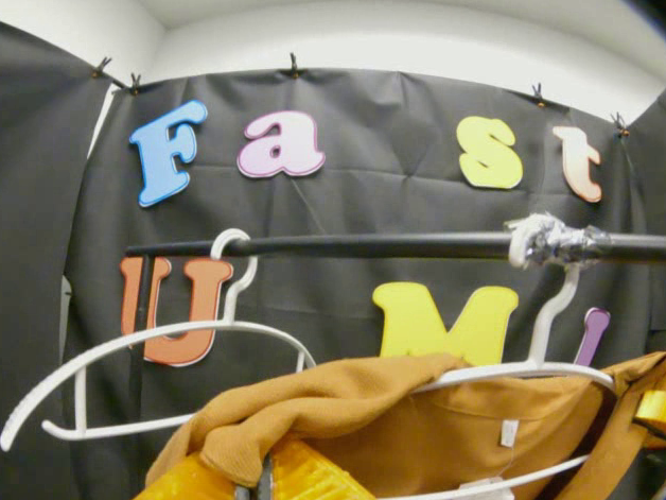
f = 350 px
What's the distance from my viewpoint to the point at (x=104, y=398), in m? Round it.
roughly 0.65 m
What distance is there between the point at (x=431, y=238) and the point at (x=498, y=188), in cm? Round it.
roughly 68 cm
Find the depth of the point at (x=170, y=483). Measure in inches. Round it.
roughly 3 in
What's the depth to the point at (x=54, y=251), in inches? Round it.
roughly 25 in
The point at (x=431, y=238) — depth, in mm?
roughly 197 mm
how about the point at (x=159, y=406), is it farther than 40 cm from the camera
yes
